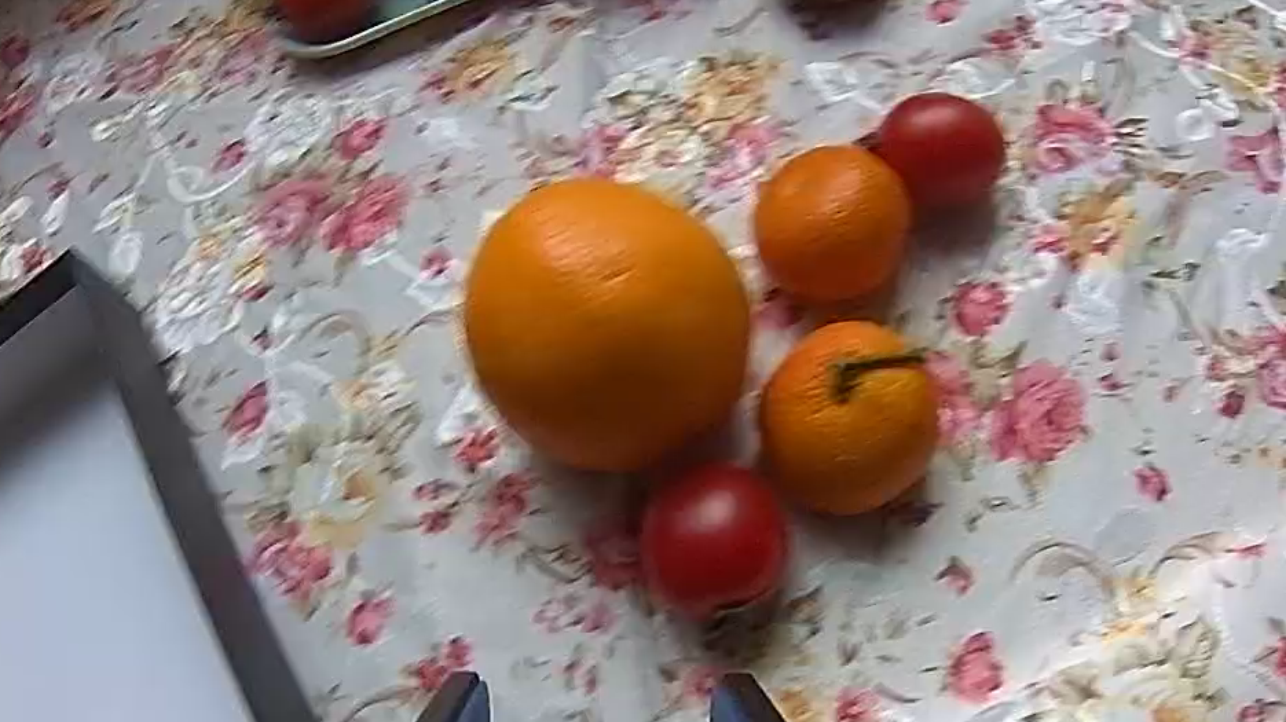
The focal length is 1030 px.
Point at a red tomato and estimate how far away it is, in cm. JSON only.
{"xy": [715, 538], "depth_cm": 22.1}
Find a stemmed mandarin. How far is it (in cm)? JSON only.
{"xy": [850, 414], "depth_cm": 21.9}
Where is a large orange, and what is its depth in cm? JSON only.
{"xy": [609, 322], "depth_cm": 20.9}
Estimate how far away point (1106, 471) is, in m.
0.232
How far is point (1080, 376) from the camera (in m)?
0.241
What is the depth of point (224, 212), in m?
0.321
